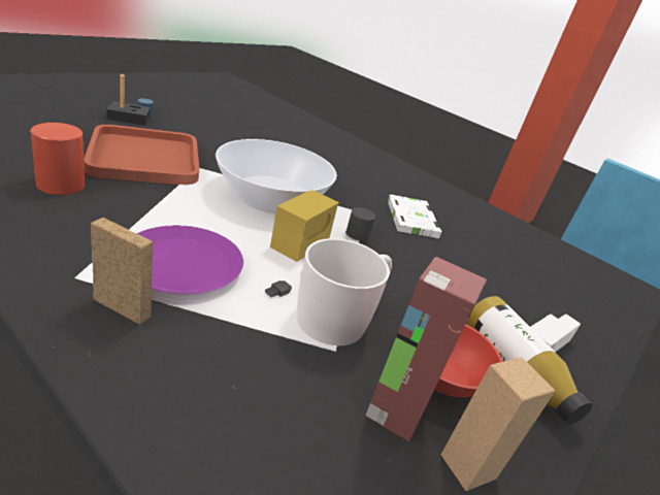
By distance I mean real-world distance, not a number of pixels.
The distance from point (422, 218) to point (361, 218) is 14.4 cm.
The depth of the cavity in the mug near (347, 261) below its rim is 7.1 cm.
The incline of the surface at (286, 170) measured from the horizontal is 53 deg.
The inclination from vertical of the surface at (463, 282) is 90 deg.
